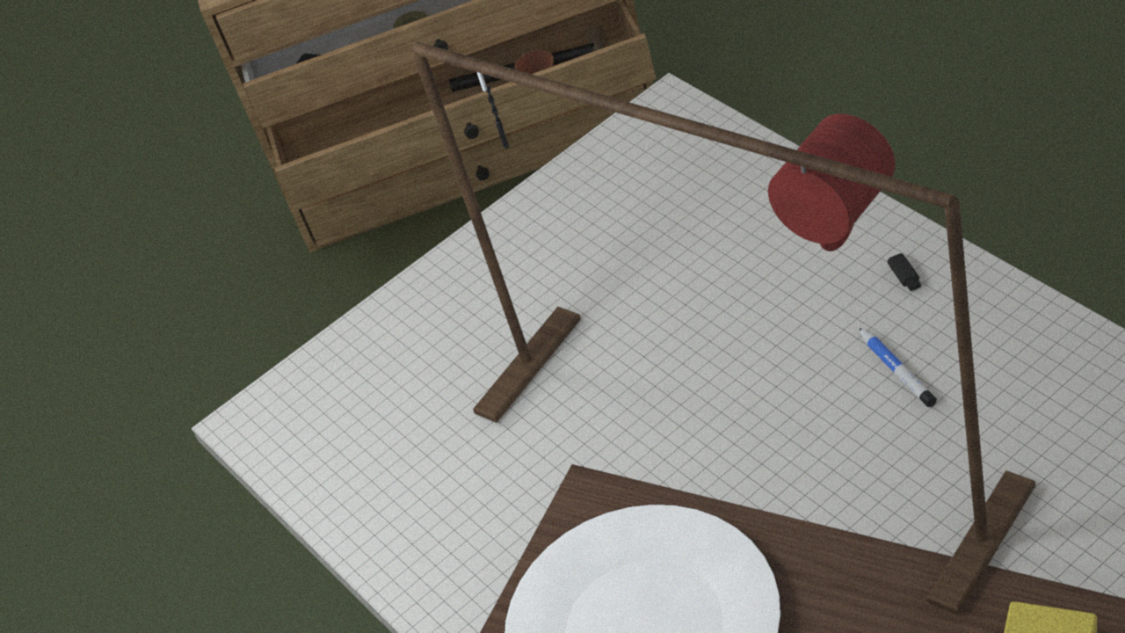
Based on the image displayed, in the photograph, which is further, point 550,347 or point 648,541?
point 550,347

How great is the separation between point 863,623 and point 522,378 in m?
0.472

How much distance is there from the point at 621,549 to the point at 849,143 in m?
0.498

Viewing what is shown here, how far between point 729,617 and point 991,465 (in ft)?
0.971

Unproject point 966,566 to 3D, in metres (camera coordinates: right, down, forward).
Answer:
(0.367, 0.227, 1.659)

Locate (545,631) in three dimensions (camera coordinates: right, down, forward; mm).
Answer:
(-16, 296, 1714)

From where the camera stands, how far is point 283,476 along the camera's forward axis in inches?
76.13

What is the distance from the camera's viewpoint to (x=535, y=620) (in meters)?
1.722

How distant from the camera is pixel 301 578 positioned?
302.7 cm

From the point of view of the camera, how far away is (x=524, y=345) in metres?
1.931

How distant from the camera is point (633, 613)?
1713 millimetres

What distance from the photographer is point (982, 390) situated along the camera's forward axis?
180.8 cm

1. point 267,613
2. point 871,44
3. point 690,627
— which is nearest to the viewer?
point 690,627

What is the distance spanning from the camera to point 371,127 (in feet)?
11.122

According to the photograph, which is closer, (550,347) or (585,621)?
(585,621)

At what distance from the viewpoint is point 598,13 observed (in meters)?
3.412

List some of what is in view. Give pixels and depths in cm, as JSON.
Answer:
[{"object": "mug", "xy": [825, 194], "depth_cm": 145.1}]

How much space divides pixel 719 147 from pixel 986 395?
0.491 m
